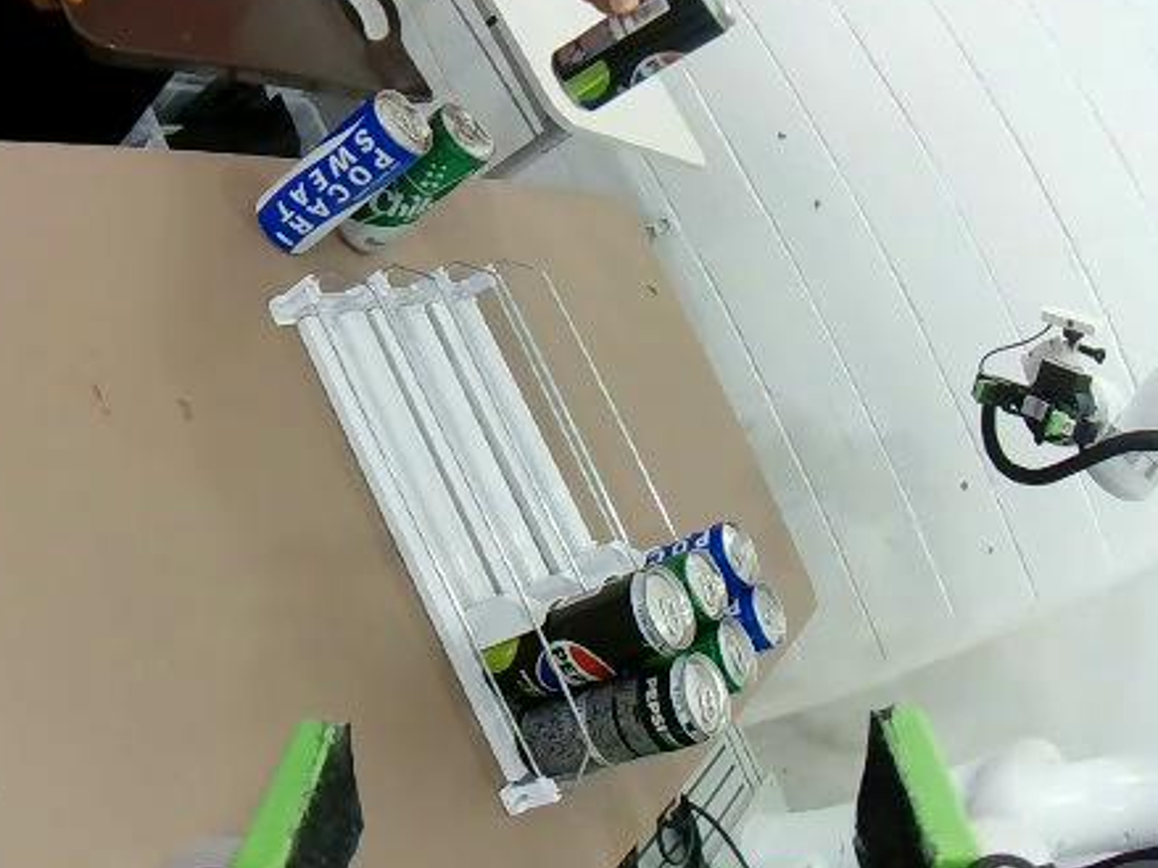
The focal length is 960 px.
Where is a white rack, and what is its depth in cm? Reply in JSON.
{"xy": [497, 534], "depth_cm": 70.1}
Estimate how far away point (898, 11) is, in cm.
176.9
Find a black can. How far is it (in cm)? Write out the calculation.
Pixel: (637, 618)
Edges: (575, 603), (607, 678)
Size in the image = sqrt((607 - 575)^2 + (678 - 603)^2) = 82 px
Physical size ≈ 5.0 cm
Depth = focal length * physical size / size in the image = 960 * 5.0 / 82 = 58.5 cm
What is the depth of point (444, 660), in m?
0.616
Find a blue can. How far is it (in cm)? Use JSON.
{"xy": [383, 135], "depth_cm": 59.9}
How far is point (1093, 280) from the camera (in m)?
1.598
